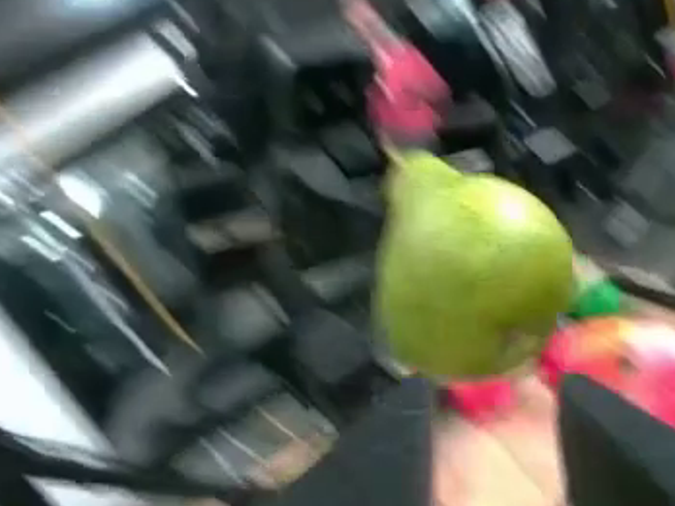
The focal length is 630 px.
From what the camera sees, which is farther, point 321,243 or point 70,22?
point 70,22

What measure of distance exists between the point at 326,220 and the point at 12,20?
3.664 metres

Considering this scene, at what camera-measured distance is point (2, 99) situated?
3547mm

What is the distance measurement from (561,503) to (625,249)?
114.06 inches

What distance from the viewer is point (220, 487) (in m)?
0.750

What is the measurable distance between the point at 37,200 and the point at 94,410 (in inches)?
46.48

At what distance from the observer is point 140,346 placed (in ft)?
12.191

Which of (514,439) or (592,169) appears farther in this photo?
(592,169)

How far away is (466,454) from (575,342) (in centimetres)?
16.7

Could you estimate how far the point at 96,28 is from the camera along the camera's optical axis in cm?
349.4

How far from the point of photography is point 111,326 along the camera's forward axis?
3738 mm

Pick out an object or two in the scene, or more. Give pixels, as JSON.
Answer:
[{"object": "pear", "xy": [472, 270]}]

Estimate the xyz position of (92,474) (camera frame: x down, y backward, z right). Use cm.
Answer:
(24.3, -72.7, -26.5)

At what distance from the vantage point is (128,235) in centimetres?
368.8

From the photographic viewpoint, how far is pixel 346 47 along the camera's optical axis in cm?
39.4

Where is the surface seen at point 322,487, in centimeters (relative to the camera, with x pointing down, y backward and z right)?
(2.4, -6.5, -0.1)

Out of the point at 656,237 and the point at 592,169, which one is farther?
the point at 592,169

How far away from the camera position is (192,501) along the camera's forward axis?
29.55 inches
